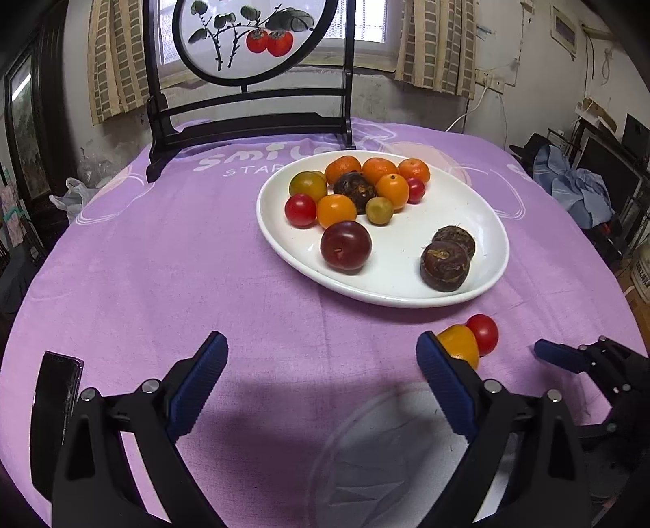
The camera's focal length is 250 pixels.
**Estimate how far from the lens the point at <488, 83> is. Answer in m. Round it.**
0.72

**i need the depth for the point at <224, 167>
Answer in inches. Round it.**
13

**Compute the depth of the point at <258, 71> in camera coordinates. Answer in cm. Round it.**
29

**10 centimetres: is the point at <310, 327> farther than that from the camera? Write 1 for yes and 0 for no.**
1

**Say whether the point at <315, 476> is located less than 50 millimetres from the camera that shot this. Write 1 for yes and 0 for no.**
0

